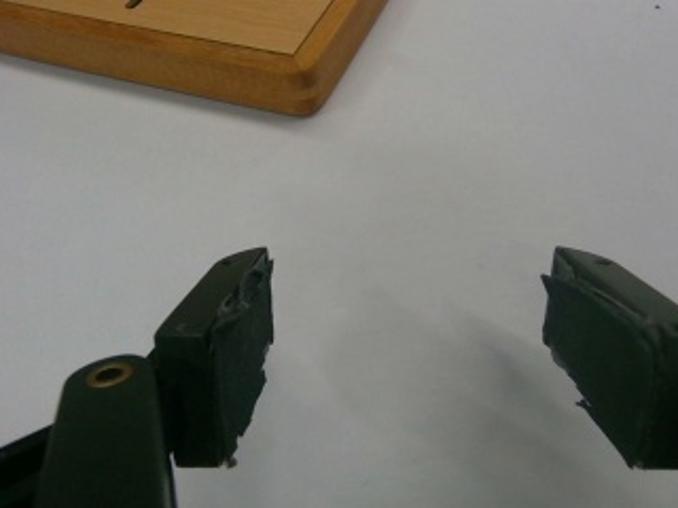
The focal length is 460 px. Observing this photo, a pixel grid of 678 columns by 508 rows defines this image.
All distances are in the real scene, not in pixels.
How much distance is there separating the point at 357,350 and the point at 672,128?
0.136 metres

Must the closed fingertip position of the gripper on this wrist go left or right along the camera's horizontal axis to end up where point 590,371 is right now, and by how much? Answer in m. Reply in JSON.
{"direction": "right", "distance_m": 0.027}

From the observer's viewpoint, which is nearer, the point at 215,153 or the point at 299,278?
the point at 299,278

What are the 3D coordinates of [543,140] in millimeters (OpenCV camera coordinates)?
(73, -40, 158)

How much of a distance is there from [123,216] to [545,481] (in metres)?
0.150

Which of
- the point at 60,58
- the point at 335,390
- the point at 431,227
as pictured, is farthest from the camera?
the point at 60,58

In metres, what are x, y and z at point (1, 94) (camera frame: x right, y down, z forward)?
(-0.141, -0.067, 0.202)

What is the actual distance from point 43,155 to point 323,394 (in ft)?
0.468

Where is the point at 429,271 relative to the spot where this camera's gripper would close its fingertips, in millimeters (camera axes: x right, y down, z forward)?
(11, -1, 27)

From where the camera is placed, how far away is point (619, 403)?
0.070 meters

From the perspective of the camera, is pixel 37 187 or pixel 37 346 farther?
pixel 37 187

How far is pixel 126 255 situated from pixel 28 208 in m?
0.045

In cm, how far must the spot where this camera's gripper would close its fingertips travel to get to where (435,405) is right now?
3.5

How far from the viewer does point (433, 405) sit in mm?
119

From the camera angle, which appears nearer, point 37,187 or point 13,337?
point 13,337

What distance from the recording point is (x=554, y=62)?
0.177 m

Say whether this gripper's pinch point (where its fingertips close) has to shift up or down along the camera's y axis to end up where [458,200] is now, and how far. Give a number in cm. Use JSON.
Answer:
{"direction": "up", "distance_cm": 2.4}

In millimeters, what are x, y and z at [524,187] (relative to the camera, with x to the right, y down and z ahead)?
(62, -22, 149)

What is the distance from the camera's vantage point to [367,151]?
0.541 feet

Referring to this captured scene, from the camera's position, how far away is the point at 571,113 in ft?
0.535

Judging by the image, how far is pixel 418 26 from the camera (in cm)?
19.8

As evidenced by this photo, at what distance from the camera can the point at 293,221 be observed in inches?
6.02

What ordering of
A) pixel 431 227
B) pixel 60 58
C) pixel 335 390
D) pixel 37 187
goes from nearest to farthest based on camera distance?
pixel 335 390
pixel 431 227
pixel 37 187
pixel 60 58

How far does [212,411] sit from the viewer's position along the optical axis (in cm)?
6.9

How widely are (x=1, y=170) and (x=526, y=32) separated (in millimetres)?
214

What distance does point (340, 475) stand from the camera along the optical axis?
0.113m

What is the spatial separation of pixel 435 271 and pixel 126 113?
139 millimetres
